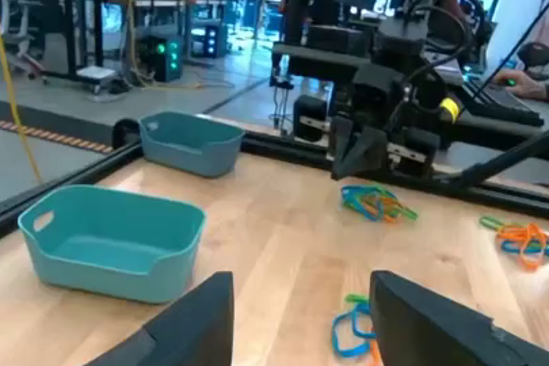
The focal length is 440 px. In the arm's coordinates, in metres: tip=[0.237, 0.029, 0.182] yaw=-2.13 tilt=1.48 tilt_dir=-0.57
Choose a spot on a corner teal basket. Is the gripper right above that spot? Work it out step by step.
Corner teal basket: at (113, 239)
Spot straight below the gripper: below the image
Gap right in the image ≈ -0.142 m
Gap up in the image ≈ 0.319 m
Image right, in the arm's axes = (cos(yaw), sin(yaw)) = (cos(-2.13), sin(-2.13)) = (-0.531, -0.848)
Image up, in the arm's axes = (-sin(yaw), cos(yaw)) = (0.848, -0.531)
Move = gap right * image right + gap up * image up = -0.142 * (-0.531, -0.848) + 0.319 * (0.848, -0.531) = (0.346, -0.049) m
Goal = tip + move = (0.237, 0.029) + (0.346, -0.049) = (0.583, -0.020) m
Distance to move = sqrt(0.346^2 + (-0.049)^2) = 0.349 m
Lined up (within 0.02 m)? 0.349 >= 0.02, so no
